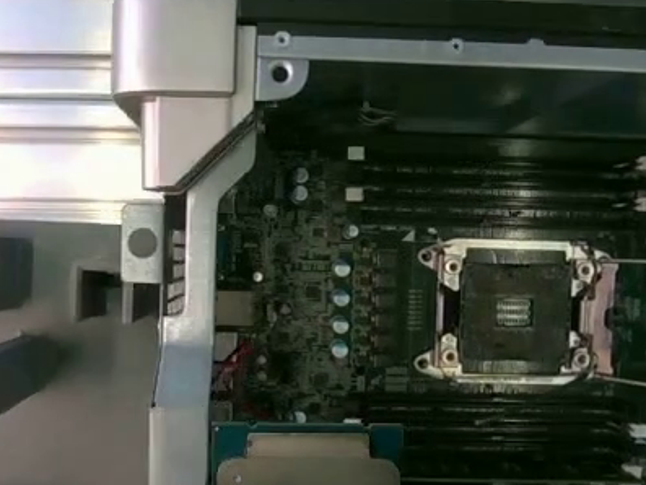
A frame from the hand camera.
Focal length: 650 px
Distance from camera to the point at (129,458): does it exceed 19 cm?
yes
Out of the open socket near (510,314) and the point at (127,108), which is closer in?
the point at (127,108)
